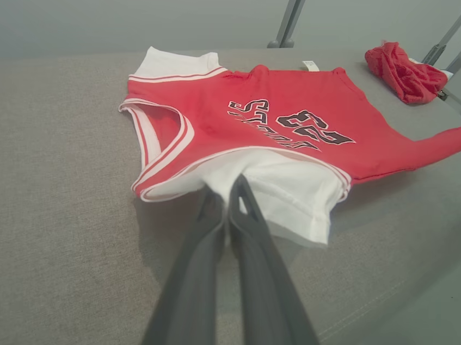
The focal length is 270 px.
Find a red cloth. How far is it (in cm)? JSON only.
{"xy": [417, 80], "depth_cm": 50.6}
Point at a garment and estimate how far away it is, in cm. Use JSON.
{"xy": [286, 126], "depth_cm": 37.3}
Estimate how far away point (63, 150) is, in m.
0.286
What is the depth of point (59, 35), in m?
0.636
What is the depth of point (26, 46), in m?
0.624
